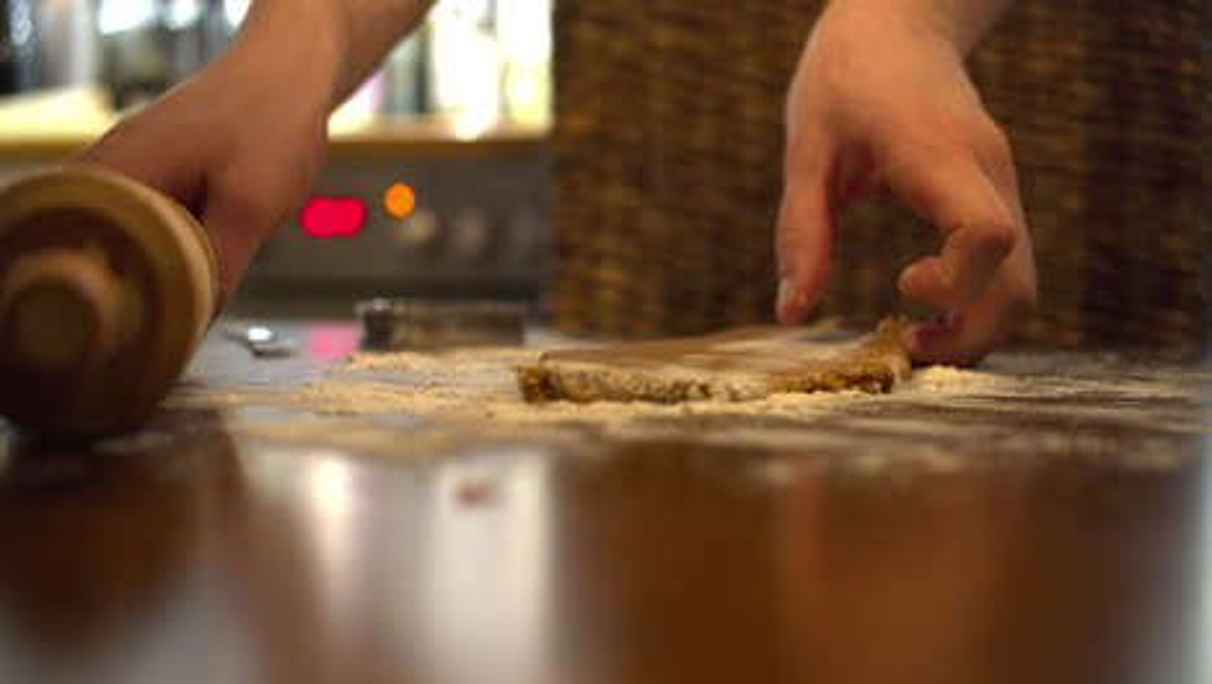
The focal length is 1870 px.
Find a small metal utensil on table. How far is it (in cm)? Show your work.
Location: (438, 325)
Endpoints: (363, 325), (524, 325)
Apparent span = 524 - 363 = 161 px
True span ≈ 7.5 cm
Distance from the camera = focal length * true span / apparent span = 1870 * 7.5 / 161 = 87.1 cm
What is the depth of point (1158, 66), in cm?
100.2
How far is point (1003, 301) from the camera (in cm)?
69.6
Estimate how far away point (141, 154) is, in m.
0.62
